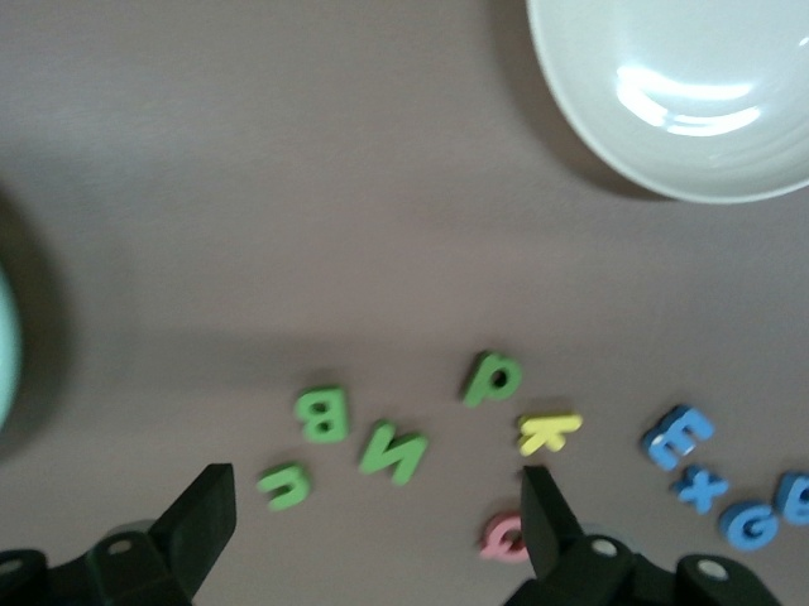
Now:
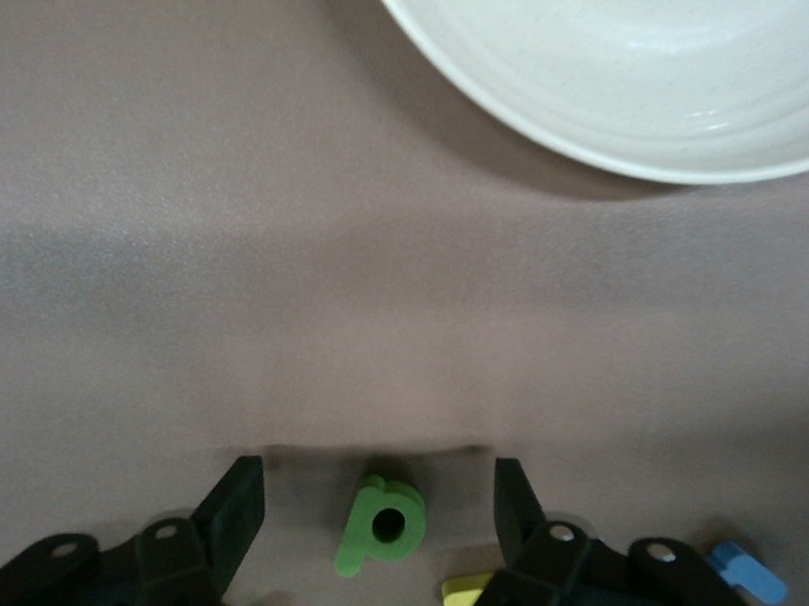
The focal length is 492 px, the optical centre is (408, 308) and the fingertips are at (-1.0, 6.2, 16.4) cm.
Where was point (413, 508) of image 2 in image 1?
[514, 370]
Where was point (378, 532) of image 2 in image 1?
[493, 383]
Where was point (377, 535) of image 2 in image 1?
[492, 385]
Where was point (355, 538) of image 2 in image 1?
[479, 385]
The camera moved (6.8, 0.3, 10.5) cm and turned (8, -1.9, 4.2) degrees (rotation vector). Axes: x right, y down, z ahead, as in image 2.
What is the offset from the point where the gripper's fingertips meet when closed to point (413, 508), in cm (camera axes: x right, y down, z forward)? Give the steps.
In image 1: (514, 370)
Lens distortion: small
Corrected for the turn = (514, 370) rotated by (-8, 1.9, -4.2) degrees = (541, 433)
Parallax in x = 541 - 413 = 128 px
Pixels from centre = 541 - 408 = 133 px
Depth = (focal length × move right - pixels from centre × move ahead) / parallax = (492 × 6.8 - 133 × 10.5) / 128 = (3345.6 - 1396.5) / 128 = 1949.1 / 128 = 15.2 cm
Right of the camera = (x - centre x) × depth / focal length = (413 - 408) × 15.2 / 492 = 0.2 cm
Down from the camera = (y - centre y) × depth / focal length = (508 - 308) × 15.2 / 492 = 6.2 cm
From the fingertips = (right, down, depth) - fingertips = (0.2, 6.2, 15.2) - (-1.0, 6.2, 16.4) = (1.2, 0.0, -1.2) cm
Between the fingers? yes
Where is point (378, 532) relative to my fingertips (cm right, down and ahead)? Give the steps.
In image 1: (493, 383)
Lens distortion: small
Corrected for the turn = (493, 383) rotated by (-8, 1.9, -4.2) degrees = (521, 449)
Parallax in x = 521 - 378 = 143 px
Pixels from centre = 521 - 408 = 113 px
Depth = (focal length × move right - pixels from centre × move ahead) / parallax = (492 × 6.8 - 113 × 10.5) / 143 = (3345.6 - 1186.5) / 143 = 2159.1 / 143 = 15.1 cm
Right of the camera = (x - centre x) × depth / focal length = (378 - 408) × 15.1 / 492 = -0.9 cm
Down from the camera = (y - centre y) × depth / focal length = (532 - 308) × 15.1 / 492 = 6.9 cm
From the fingertips = (right, down, depth) - fingertips = (-0.9, 6.9, 15.1) - (-1.0, 6.2, 16.4) = (0.1, 0.7, -1.3) cm
Between the fingers? yes
